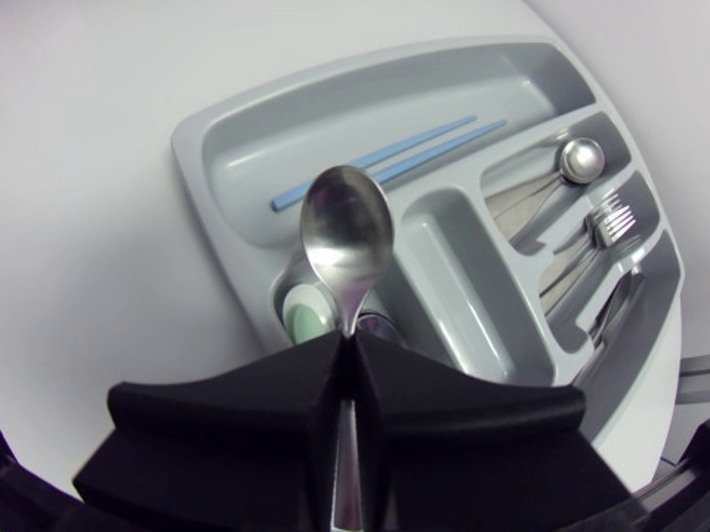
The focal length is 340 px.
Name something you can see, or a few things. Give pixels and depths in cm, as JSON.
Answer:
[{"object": "spoon", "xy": [348, 244], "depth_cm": 10.8}, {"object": "half-filled tray", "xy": [210, 141], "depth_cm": 15.0}]

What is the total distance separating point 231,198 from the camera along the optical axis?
0.560 feet

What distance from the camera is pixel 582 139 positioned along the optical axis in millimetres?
255

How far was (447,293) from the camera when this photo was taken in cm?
18.2

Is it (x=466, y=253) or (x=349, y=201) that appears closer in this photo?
(x=349, y=201)

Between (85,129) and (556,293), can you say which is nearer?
(85,129)

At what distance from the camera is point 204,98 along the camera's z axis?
0.180 m

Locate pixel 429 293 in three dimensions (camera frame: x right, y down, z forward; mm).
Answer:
(34, 12, 149)

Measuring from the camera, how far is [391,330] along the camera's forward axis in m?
0.166

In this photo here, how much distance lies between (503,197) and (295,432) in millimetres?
226

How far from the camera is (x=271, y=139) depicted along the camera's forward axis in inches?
7.10

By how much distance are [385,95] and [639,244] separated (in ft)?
0.831

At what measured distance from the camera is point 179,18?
0.190m

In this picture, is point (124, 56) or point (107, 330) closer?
point (107, 330)

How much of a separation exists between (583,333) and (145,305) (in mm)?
250

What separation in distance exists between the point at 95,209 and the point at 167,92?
0.295 ft

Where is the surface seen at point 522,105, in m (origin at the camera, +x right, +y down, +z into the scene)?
(0.164, -0.154, 0.271)

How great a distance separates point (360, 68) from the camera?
0.165m
